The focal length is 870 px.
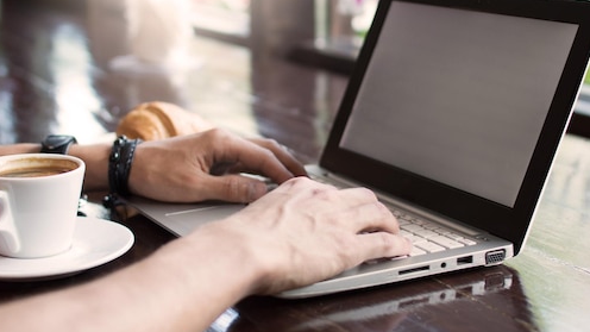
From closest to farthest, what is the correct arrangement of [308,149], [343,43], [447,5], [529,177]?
[529,177] → [447,5] → [308,149] → [343,43]

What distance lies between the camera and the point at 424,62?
95 cm

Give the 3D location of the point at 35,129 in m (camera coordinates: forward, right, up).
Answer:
(1.39, -0.42, 0.06)

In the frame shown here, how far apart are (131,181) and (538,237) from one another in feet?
1.39

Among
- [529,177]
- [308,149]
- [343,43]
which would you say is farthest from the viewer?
[343,43]

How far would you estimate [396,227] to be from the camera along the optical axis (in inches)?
30.2

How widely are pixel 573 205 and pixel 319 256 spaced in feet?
1.46

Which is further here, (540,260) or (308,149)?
(308,149)

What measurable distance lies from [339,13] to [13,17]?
142 cm

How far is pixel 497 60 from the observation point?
0.87m

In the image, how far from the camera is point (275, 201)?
74cm

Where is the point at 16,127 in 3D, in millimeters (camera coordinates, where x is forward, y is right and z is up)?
(1411, -457, 62)

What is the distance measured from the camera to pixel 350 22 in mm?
2227

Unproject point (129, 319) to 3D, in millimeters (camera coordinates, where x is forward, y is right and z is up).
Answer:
(549, -106, -98)

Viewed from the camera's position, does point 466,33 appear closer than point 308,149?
Yes

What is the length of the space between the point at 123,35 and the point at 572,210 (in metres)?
1.81

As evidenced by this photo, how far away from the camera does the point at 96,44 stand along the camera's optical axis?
2.39m

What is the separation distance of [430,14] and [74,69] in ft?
3.99

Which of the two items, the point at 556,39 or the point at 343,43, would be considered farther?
the point at 343,43

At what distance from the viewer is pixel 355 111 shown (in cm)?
102

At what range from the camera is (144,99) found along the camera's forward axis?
1665mm

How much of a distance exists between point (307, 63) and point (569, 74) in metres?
1.38

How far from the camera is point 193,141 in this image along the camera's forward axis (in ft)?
3.02
